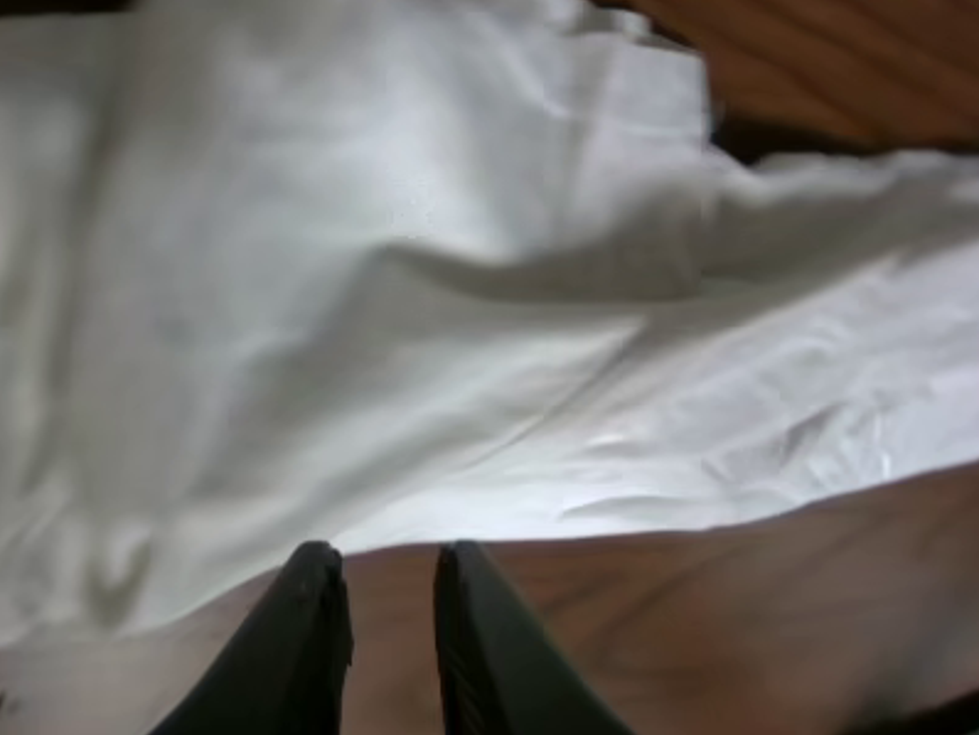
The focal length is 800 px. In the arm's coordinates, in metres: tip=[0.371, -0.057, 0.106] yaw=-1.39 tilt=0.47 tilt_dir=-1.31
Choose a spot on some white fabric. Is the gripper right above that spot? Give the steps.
White fabric: at (77, 308)
Going straight down, the gripper lands at: (184, 284)
Gap right in the image ≈ -0.023 m
Gap up in the image ≈ -0.003 m
Image right, in the arm's axes = (cos(yaw), sin(yaw)) = (cos(-1.39), sin(-1.39)) = (0.180, -0.984)
Image up, in the arm's axes = (-sin(yaw), cos(yaw)) = (0.984, 0.180)
Move = gap right · image right + gap up · image up = -0.023 · (0.180, -0.984) + (-0.003) · (0.984, 0.180) = (-0.007, 0.022) m
Target = tip + move = (0.371, -0.057) + (-0.007, 0.022) = (0.364, -0.035) m
Length of the move = √((-0.007)² + 0.022²) = 0.023 m
Lined up (within 0.02 m)? 0.023 ≥ 0.02, so no
